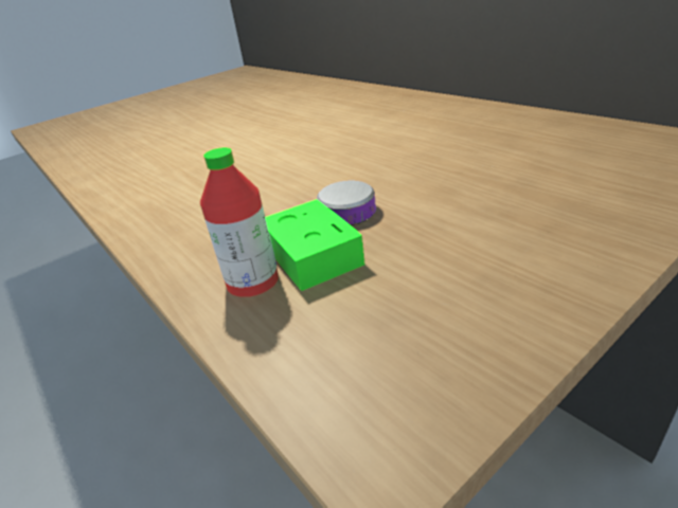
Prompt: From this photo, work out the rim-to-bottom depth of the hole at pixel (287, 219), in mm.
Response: 4 millimeters

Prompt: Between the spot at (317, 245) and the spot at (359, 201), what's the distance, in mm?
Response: 128 millimeters

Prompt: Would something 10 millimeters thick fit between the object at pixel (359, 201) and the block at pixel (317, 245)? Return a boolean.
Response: False

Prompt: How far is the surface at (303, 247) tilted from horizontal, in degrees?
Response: 0°

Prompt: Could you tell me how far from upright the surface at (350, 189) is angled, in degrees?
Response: 90°

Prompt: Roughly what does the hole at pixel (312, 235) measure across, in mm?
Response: 21 millimeters

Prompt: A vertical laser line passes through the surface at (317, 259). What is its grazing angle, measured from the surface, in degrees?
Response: 1°

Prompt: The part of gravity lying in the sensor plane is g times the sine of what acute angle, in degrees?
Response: 57°

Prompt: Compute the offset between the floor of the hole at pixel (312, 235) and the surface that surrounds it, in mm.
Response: 4 millimeters

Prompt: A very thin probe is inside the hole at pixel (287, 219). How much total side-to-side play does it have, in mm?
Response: 26 millimeters

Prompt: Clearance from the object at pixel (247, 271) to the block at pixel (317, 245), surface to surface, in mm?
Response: 8 millimeters

